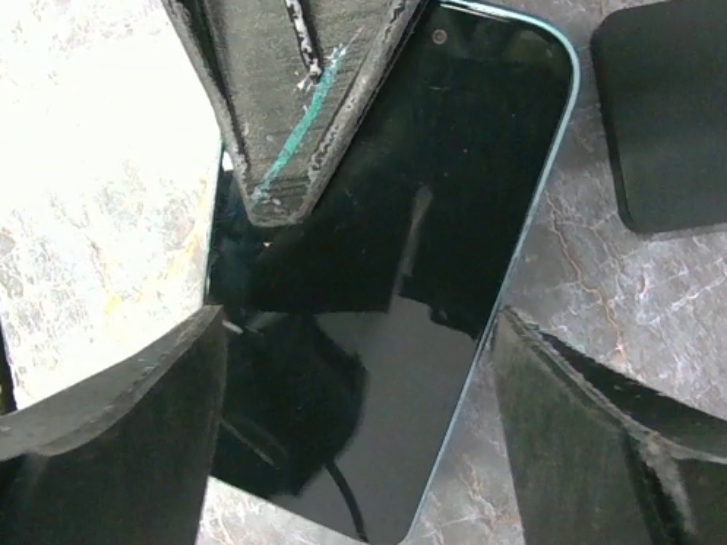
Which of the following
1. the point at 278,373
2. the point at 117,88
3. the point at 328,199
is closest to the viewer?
the point at 328,199

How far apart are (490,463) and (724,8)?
0.160 metres

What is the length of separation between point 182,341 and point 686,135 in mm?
162

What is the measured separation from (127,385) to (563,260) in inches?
5.78

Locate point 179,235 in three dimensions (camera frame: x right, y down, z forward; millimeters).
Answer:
(-62, -13, 215)

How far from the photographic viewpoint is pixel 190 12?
0.117 m

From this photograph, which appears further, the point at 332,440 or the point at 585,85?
the point at 585,85

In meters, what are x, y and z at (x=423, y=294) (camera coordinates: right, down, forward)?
(0.014, 0.005, 0.144)

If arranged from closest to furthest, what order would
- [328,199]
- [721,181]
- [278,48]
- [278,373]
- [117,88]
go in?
[278,48], [328,199], [278,373], [721,181], [117,88]

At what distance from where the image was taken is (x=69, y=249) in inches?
8.61

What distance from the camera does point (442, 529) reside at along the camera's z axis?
208mm

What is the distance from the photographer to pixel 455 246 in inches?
5.39

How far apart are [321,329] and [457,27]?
76mm

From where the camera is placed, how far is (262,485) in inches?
6.99

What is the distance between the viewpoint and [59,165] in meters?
0.218

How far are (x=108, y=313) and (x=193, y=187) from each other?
0.052 m

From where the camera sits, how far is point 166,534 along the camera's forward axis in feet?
0.341

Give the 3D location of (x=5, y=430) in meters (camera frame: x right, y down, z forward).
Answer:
(-0.045, 0.020, 0.079)

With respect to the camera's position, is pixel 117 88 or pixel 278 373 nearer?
pixel 278 373

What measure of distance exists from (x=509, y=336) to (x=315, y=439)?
6.4 cm

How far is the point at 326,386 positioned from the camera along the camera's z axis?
16.1 centimetres

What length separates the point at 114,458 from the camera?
8.2cm

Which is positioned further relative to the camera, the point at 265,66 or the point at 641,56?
the point at 641,56
